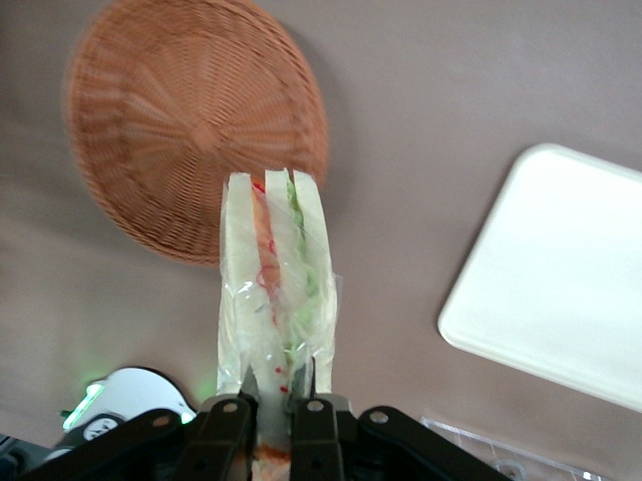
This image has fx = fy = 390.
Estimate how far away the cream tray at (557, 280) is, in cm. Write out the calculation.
True size ≈ 27.7 cm
Edge pixels: (535, 375), (610, 163)
Size in pixels = √((610 − 535)² + (375 − 163)²) = 225 px
Depth = focal length × true size / size in pixels = 390 × 27.7 / 225 = 48.0 cm
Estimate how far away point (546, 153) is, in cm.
41.6
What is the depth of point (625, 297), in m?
0.458
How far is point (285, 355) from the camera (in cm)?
13.5
